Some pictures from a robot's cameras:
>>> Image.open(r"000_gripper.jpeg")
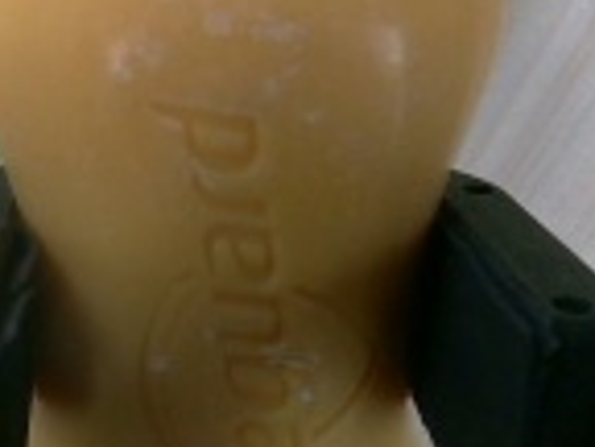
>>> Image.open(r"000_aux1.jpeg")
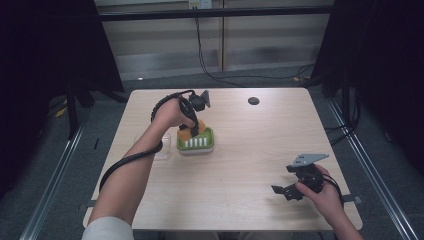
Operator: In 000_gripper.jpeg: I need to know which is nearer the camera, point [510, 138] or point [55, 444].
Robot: point [55, 444]
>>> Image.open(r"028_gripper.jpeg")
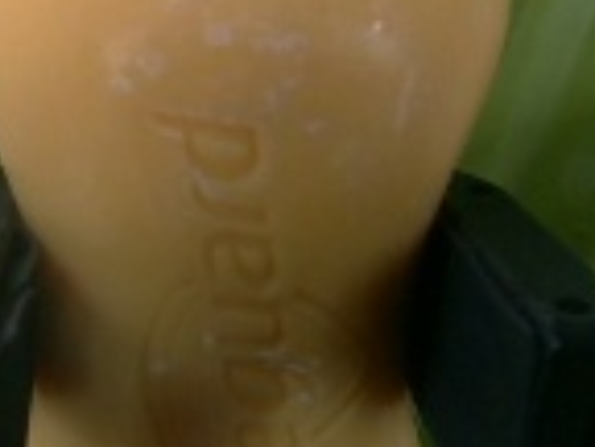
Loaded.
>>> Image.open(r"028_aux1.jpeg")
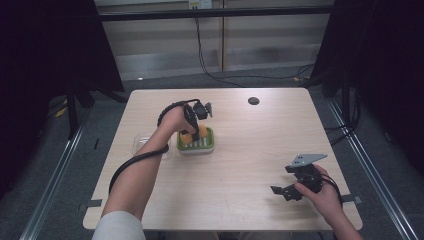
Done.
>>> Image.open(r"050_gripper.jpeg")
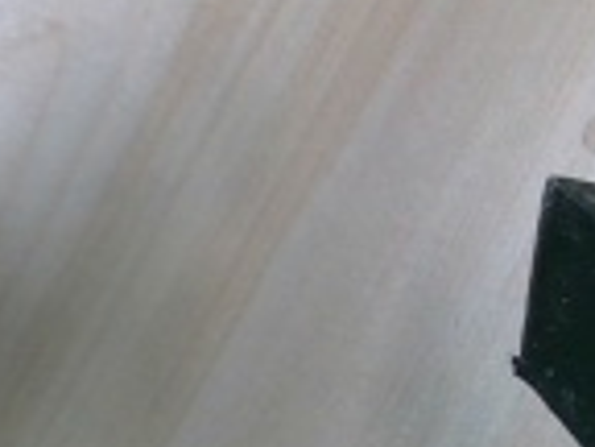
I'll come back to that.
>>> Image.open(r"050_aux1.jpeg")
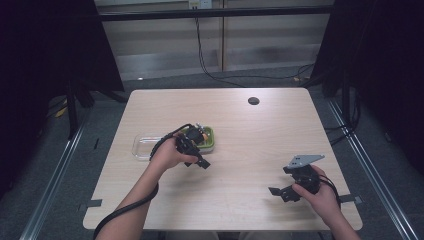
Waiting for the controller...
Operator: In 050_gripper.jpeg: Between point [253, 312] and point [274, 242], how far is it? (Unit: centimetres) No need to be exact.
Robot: 1
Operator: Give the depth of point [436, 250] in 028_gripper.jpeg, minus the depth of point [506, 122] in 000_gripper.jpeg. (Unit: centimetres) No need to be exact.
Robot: -11
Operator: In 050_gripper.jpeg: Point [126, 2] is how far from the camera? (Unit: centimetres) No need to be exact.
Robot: 14
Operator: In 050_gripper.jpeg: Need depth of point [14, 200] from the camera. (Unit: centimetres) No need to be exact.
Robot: 13
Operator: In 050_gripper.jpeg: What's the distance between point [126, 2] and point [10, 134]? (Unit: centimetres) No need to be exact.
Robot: 3
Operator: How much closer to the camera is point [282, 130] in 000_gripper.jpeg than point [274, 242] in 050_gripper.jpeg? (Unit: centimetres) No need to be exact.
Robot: 7
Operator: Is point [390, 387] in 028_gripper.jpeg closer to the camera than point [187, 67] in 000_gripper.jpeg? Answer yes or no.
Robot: No
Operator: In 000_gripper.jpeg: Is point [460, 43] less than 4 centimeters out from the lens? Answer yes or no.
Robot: No
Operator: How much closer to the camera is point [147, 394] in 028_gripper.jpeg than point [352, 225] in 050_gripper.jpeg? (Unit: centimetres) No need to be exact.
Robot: 7
